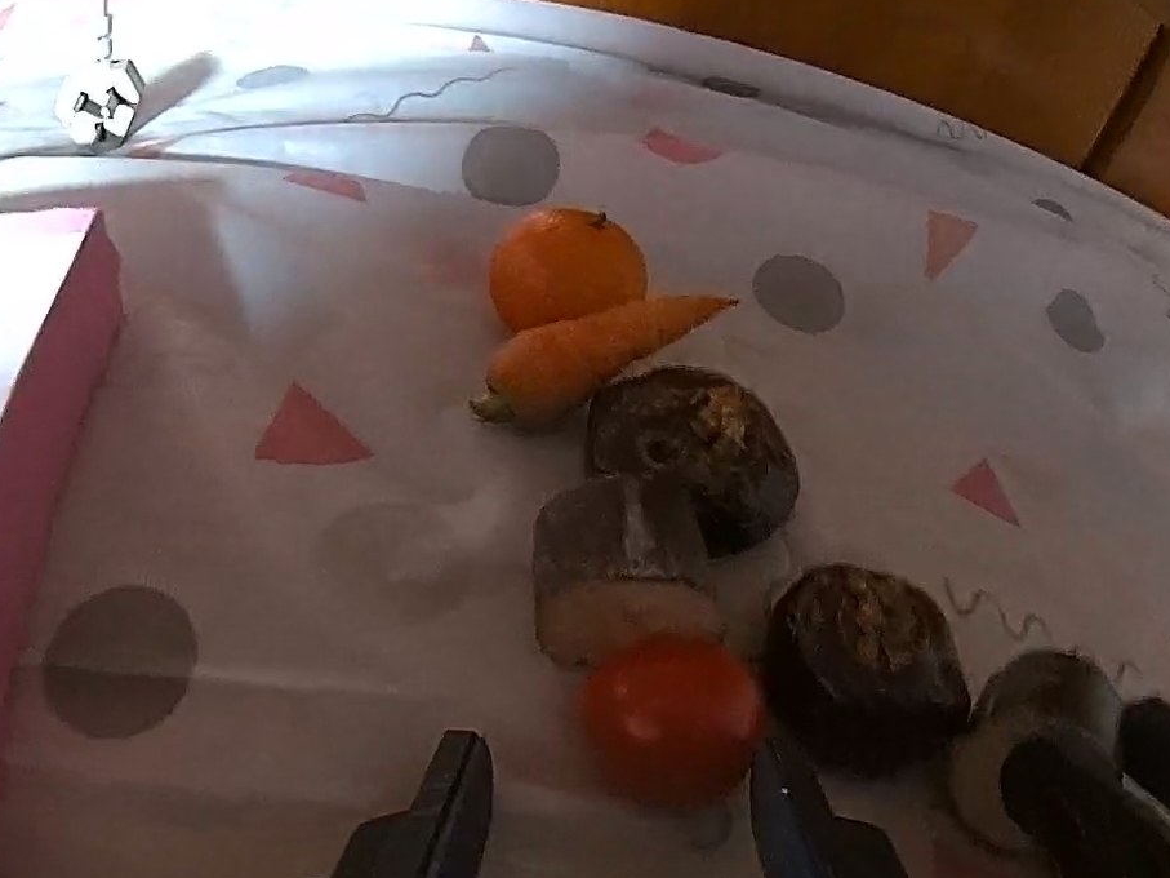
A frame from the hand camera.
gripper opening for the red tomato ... 2.8 cm
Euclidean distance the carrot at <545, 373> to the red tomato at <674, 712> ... 8.0 cm
